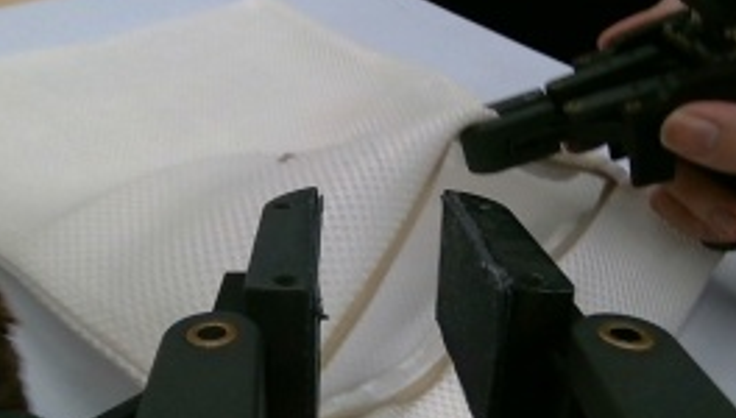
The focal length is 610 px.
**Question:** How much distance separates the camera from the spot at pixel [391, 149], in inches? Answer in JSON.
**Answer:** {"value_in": 9.4}

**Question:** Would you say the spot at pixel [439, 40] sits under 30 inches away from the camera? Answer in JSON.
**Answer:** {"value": true}

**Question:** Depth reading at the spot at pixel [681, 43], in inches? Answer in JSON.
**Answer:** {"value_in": 10.1}

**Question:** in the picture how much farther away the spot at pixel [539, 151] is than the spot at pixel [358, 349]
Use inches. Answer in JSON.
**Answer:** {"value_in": 1.6}

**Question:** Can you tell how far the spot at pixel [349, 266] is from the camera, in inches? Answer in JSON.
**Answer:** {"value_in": 8.4}

